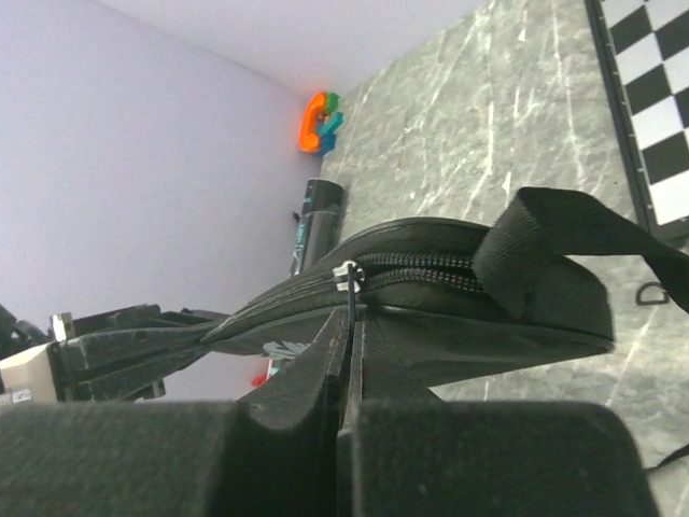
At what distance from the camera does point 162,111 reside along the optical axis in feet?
2.870

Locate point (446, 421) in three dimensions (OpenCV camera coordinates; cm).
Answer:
(0.7, 1.1, 3.2)

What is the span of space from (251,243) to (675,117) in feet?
2.450

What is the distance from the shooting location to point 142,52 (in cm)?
86.3

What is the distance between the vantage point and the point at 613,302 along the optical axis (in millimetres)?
400

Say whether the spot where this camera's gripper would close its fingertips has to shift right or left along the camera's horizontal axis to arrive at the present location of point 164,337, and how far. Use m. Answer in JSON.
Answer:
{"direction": "left", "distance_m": 0.144}

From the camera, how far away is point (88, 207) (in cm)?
80.5

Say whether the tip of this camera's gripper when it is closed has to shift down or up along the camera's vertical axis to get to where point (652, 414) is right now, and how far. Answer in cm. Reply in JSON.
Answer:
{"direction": "down", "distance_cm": 10.5}

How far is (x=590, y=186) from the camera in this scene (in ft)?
1.457

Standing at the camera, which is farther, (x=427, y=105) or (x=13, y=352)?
(x=427, y=105)

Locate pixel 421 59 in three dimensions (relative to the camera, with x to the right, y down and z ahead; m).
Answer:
(0.126, -0.323, 0.751)

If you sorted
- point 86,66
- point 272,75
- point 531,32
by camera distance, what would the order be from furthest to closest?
point 272,75 → point 86,66 → point 531,32

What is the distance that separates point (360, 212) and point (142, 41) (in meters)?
0.507

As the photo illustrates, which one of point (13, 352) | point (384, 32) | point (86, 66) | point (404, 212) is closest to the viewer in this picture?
point (13, 352)

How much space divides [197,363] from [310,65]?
604 mm

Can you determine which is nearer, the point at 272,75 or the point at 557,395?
the point at 557,395

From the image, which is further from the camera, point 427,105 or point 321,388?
point 427,105

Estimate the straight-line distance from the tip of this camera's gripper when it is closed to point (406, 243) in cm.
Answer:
3.4

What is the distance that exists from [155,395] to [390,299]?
0.303 meters

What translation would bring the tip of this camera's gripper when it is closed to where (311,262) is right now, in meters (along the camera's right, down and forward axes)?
(-0.061, -0.011, 0.688)

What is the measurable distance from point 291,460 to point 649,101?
0.462 m

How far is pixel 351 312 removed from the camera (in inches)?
5.30

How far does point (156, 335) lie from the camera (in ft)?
1.217

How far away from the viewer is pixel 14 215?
0.752 m

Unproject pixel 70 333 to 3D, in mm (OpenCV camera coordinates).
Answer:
(-190, 52, 334)

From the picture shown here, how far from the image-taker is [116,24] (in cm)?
84.3

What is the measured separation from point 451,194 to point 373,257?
47.5cm
